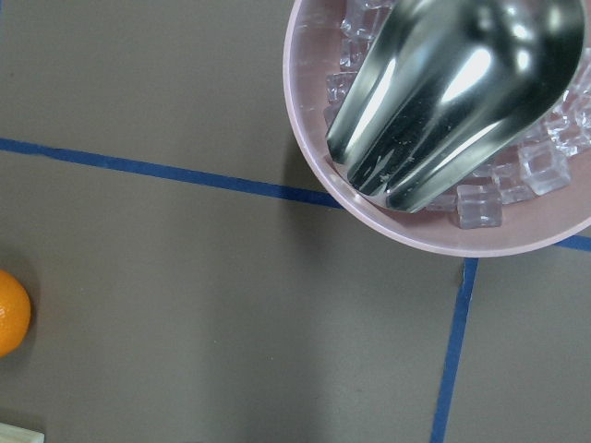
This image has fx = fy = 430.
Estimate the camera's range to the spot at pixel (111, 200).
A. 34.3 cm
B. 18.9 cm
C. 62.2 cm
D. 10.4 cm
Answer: A
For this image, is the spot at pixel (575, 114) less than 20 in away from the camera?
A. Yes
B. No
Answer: A
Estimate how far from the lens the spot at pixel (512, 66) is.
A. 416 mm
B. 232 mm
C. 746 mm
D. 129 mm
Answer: B
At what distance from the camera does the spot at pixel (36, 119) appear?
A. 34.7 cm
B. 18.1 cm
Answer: A
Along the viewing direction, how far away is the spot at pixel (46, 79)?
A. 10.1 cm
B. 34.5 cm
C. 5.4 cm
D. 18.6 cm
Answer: B
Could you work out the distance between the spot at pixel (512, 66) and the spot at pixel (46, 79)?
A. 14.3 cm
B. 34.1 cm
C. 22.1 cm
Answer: B
